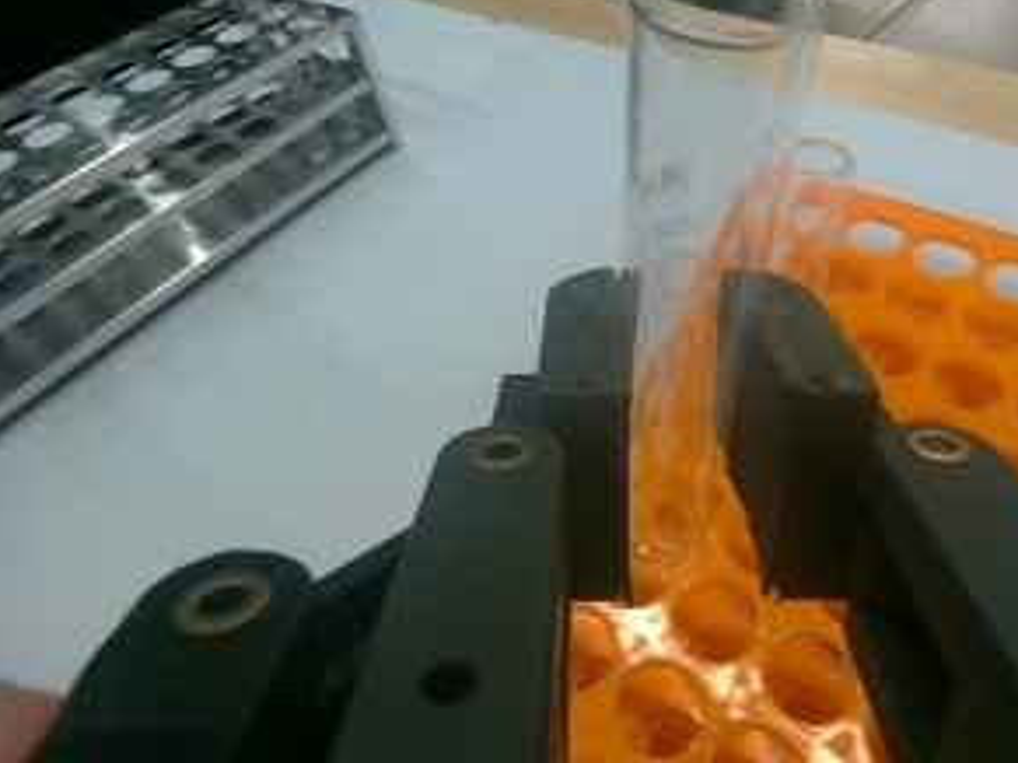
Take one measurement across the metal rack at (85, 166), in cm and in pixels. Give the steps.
Actual size ≈ 12.0 cm
Edges: (18, 84), (173, 296)
Size in pixels = √((173 − 18)² + (296 − 84)²) = 263 px
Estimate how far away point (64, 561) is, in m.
0.253
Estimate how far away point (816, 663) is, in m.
0.158
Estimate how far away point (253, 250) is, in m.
0.358
